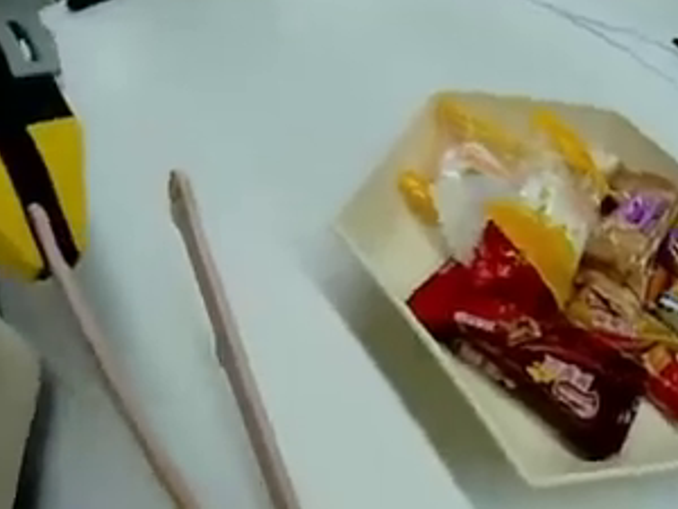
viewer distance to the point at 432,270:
199 mm
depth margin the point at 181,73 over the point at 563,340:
176 mm
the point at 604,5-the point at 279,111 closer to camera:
the point at 279,111
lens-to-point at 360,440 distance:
160 mm
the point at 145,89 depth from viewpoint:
329 mm
